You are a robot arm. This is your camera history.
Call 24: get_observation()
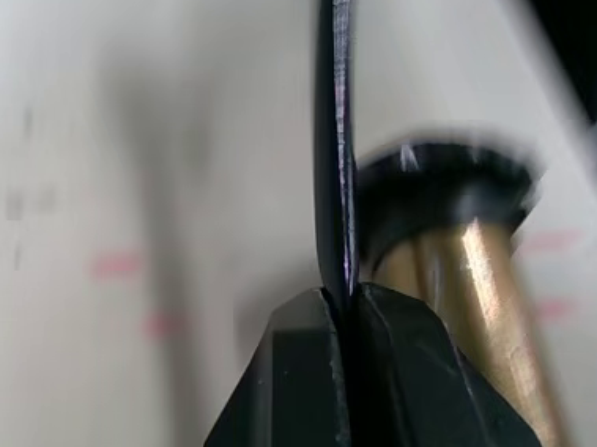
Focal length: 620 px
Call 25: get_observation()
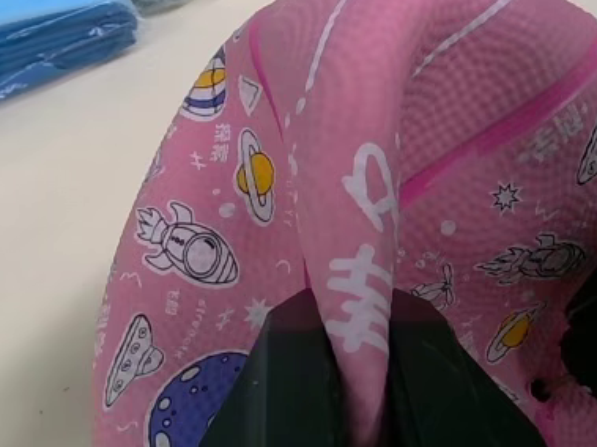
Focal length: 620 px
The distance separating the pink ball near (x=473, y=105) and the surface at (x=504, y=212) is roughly 24 millimetres.
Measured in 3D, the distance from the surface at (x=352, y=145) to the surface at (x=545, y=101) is 50 millimetres.
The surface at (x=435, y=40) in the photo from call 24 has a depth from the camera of 192 millimetres.
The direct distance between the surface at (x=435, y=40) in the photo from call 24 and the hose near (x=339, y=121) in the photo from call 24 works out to 107 millimetres.
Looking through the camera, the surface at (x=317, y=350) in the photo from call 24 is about 71 millimetres away.
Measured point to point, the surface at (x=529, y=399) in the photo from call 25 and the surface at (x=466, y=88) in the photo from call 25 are 78 millimetres apart.
